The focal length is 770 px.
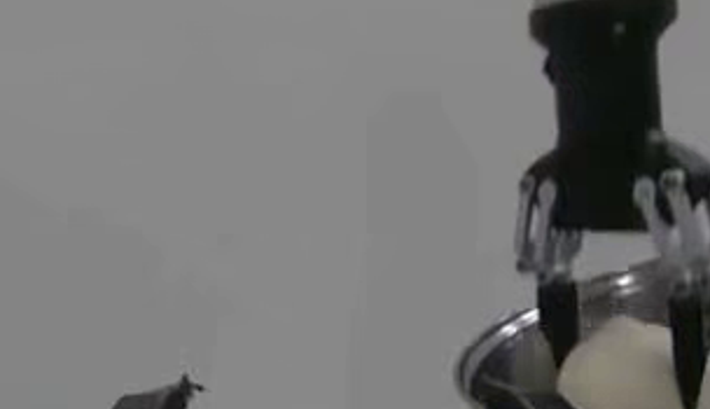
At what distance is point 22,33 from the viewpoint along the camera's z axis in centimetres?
62.9

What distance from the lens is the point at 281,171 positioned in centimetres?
66.7

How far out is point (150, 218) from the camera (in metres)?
0.66

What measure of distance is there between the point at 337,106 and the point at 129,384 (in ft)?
1.00

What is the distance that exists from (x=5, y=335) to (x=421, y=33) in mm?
448

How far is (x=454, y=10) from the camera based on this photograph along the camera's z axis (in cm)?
67.3

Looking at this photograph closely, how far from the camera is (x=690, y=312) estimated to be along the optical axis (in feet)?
1.11

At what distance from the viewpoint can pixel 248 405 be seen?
0.68m

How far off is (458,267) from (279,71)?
0.23 metres

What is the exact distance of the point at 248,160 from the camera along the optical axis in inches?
26.08

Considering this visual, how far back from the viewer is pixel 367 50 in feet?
2.19

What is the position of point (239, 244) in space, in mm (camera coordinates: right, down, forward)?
(-102, 35, 668)

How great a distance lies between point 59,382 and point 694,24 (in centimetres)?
64.3

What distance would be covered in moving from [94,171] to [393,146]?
26.0 centimetres

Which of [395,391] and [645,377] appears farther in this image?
[395,391]

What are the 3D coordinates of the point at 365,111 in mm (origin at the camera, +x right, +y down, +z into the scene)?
(8, -81, 671)

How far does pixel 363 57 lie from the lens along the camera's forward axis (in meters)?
0.67

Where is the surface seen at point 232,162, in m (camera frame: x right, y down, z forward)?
(-0.107, -0.036, 0.661)

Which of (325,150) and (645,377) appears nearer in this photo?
(645,377)

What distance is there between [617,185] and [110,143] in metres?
0.44
